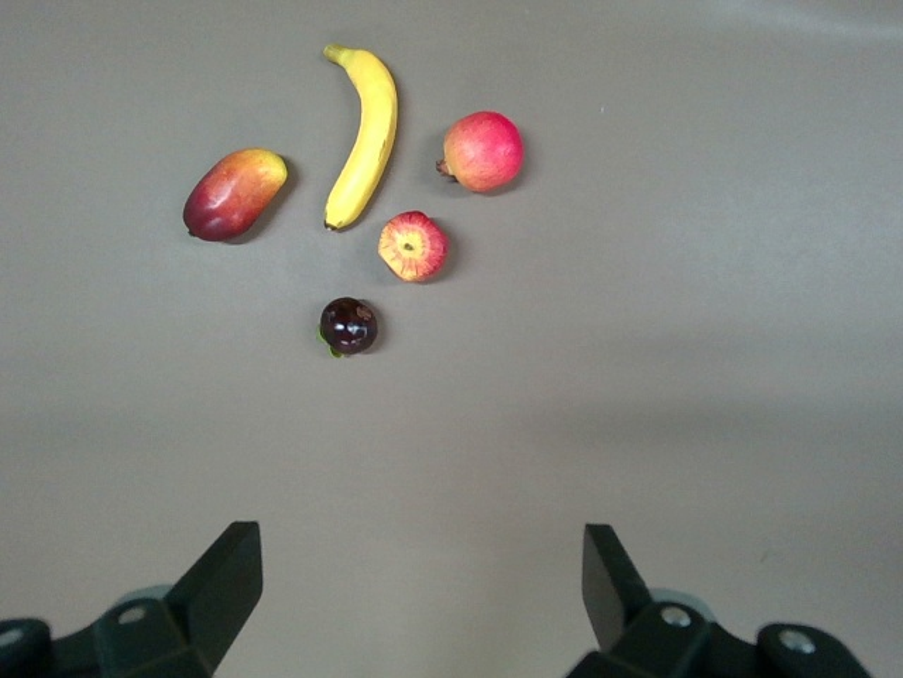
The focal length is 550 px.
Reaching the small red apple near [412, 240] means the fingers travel 33 millimetres to the left, 131 millimetres up and 384 millimetres forward.
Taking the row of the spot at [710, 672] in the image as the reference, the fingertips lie above it.
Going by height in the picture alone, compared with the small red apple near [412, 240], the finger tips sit lower.
